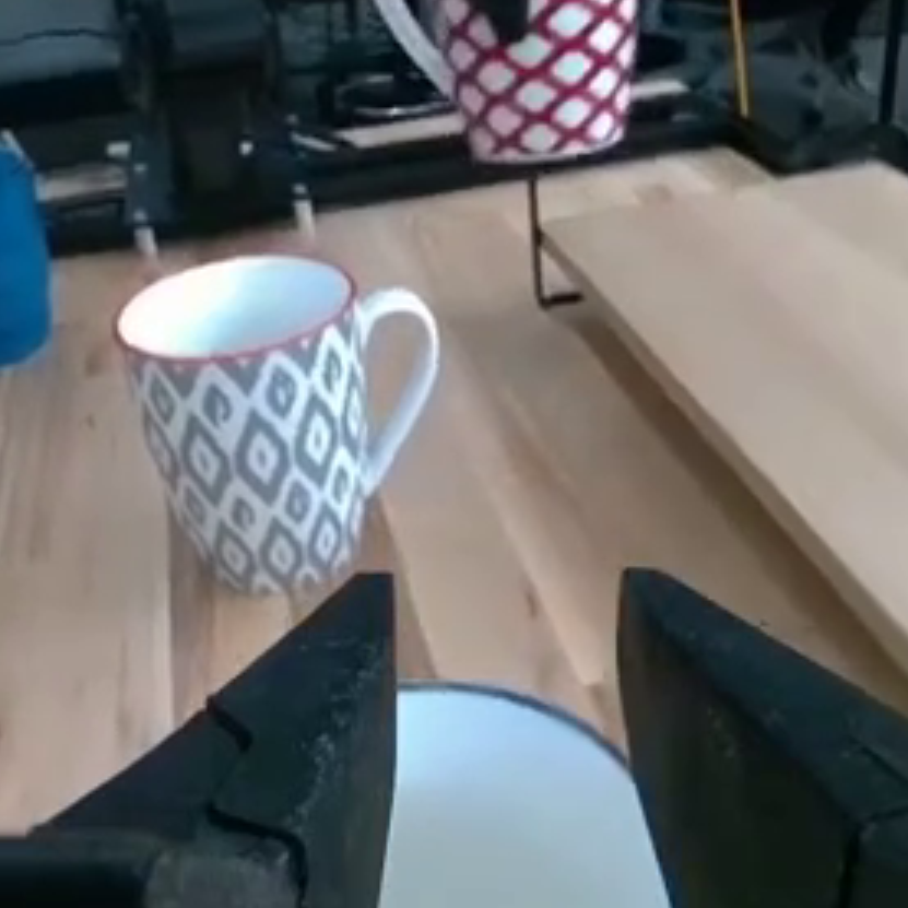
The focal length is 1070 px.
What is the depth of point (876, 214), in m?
0.528
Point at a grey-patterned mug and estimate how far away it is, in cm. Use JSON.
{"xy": [273, 385], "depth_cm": 34.3}
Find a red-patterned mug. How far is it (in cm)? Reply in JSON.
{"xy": [542, 86], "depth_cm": 41.0}
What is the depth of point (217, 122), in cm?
69.0
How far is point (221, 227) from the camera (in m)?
0.716
